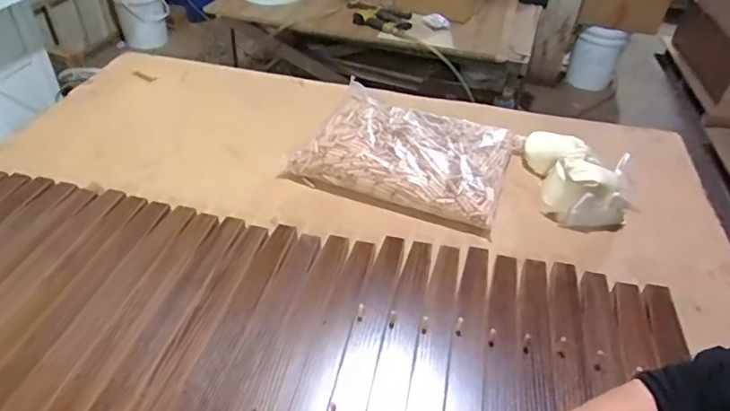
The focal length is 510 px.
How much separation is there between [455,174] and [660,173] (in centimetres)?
35.6

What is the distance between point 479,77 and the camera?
2476 mm

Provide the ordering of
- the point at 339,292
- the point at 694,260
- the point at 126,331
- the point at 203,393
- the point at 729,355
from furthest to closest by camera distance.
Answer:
the point at 694,260, the point at 339,292, the point at 126,331, the point at 203,393, the point at 729,355

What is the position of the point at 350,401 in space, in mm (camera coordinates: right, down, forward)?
(-15, 202, 523)

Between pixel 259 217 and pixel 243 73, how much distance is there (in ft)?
1.459

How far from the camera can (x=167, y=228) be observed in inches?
28.58

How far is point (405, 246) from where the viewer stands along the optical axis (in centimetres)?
71.9

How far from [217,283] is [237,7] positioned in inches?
64.06

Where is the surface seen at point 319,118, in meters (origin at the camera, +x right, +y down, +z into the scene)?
(-0.091, -0.173, 1.014)

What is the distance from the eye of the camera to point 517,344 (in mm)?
591

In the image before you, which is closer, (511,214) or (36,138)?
(511,214)

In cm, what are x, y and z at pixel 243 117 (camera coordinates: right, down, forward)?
(-23.9, -17.4, 99.9)

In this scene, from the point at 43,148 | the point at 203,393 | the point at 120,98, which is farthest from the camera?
the point at 120,98

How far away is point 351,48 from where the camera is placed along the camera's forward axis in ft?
8.235

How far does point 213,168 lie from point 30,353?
0.387 metres

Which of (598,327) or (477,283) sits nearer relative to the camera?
(598,327)

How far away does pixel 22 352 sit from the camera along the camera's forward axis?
56.9 centimetres

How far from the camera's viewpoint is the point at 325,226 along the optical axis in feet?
2.498

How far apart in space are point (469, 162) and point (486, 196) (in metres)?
0.072

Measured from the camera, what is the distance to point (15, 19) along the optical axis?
2002mm

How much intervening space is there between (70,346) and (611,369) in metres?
0.601

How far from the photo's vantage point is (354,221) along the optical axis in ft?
2.524

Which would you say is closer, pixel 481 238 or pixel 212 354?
pixel 212 354
